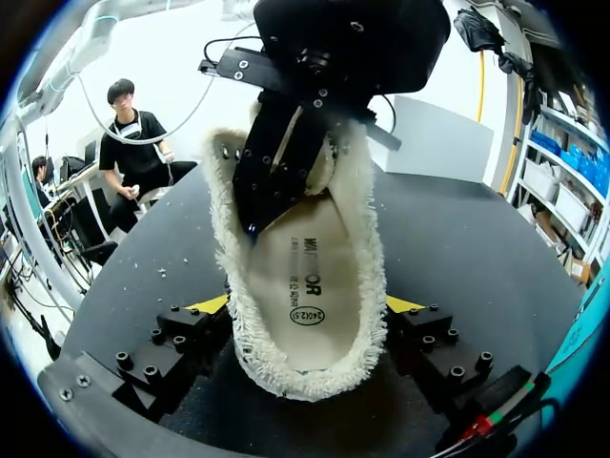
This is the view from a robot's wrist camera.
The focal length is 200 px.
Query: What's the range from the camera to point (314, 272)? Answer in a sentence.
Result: It's roughly 11.7 centimetres from the lens.
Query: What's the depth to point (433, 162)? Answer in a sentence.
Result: It's about 31.9 centimetres away.
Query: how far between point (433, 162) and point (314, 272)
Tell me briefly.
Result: About 34.7 centimetres.
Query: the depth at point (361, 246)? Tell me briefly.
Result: 9.4 centimetres.
